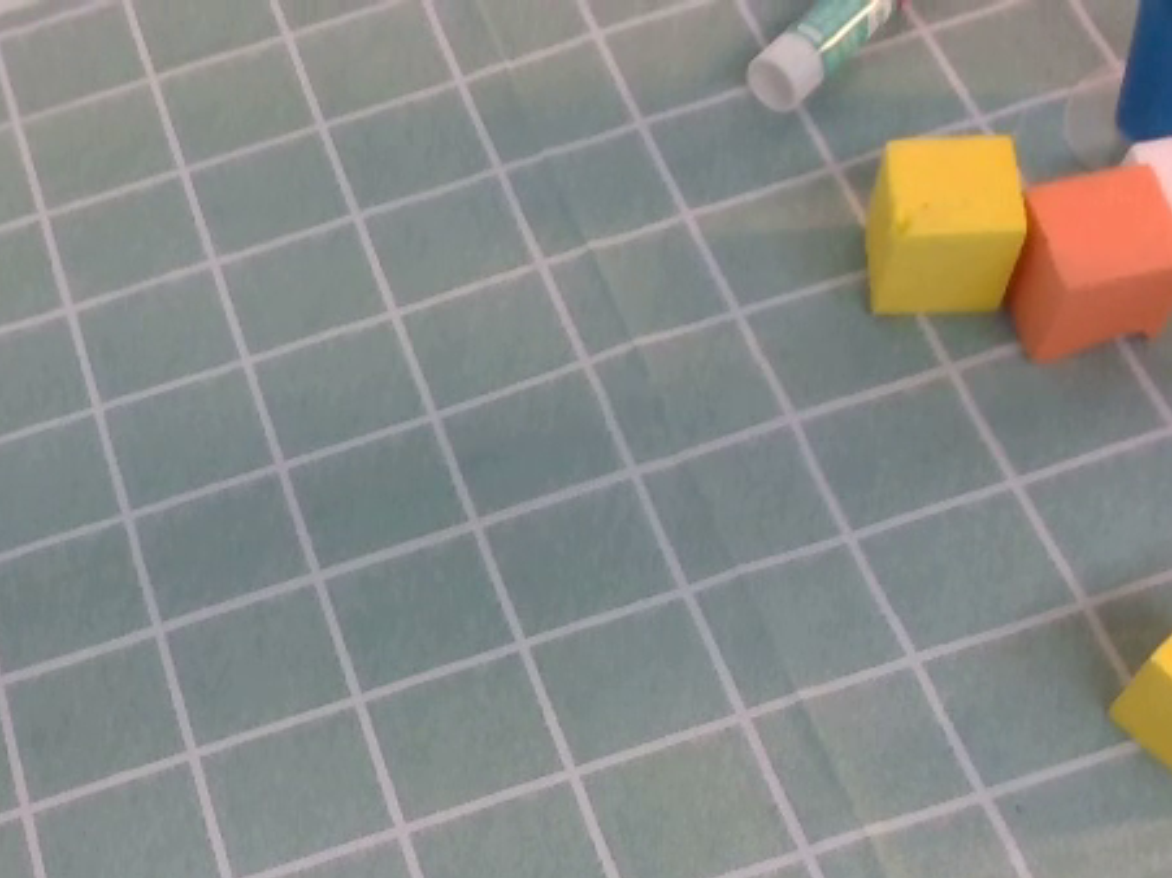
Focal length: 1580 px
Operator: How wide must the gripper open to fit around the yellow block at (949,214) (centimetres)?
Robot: 4.4
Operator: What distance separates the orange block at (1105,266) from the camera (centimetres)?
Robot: 43.0
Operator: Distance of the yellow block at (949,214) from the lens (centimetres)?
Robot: 44.3
